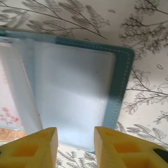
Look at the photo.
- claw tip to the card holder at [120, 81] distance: 2.3 inches.
